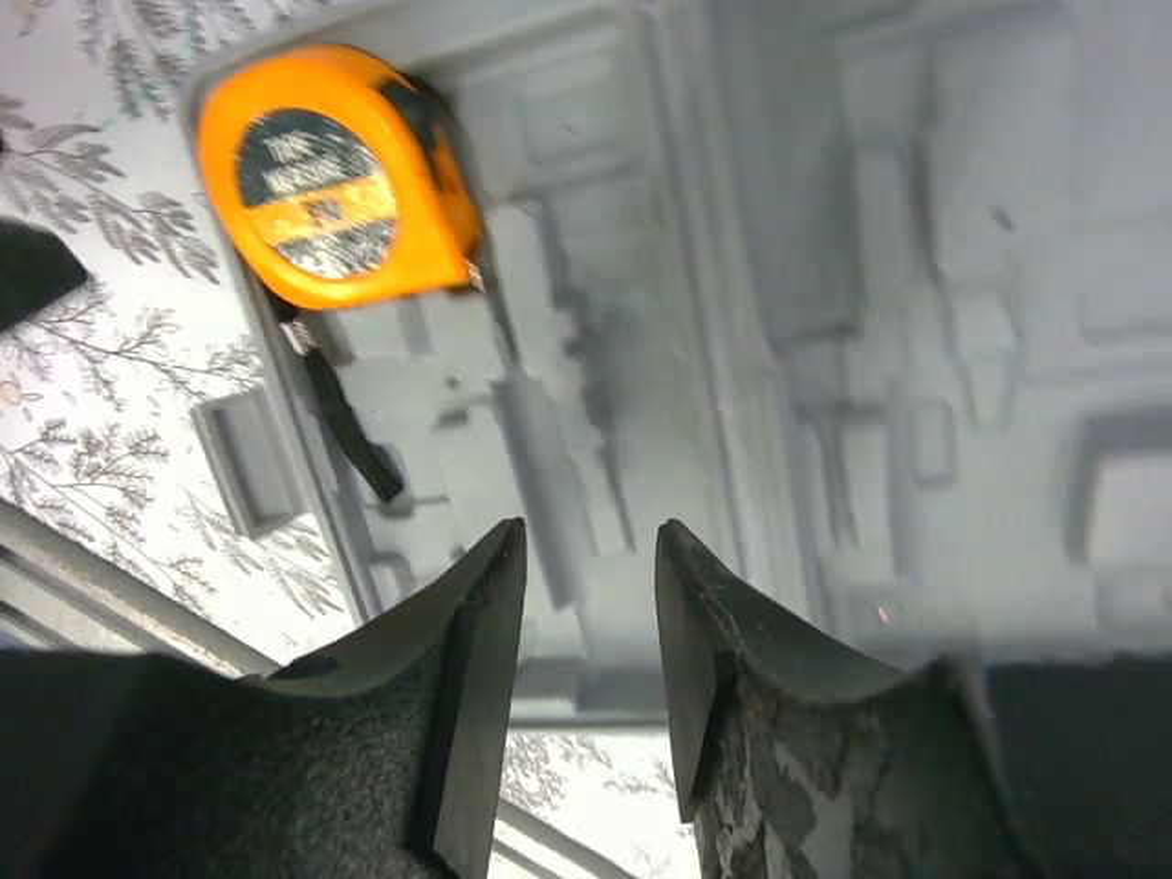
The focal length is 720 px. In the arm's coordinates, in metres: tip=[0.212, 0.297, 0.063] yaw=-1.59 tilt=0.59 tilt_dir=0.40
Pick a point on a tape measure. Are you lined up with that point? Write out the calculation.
Tape measure: pixel (326, 156)
Spot straight below the gripper: (641, 456)
Gap right in the picture ≈ -0.068 m
Gap up in the picture ≈ 0.076 m
Picture right, in the arm's axes = (cos(yaw), sin(yaw)) = (cos(-1.59), sin(-1.59)) = (-0.019, -1.000)
Picture up, in the arm's axes = (-sin(yaw), cos(yaw)) = (1.000, -0.019)
Move = gap right · picture right + gap up · picture up = -0.068 · (-0.019, -1.000) + 0.076 · (1.000, -0.019) = (0.077, 0.067) m
Goal = tip + move = (0.212, 0.297) + (0.077, 0.067) = (0.289, 0.364) m
Length of the move = √(0.077² + 0.067²) = 0.102 m
Lined up (within 0.02 m)? 0.102 ≥ 0.02, so no
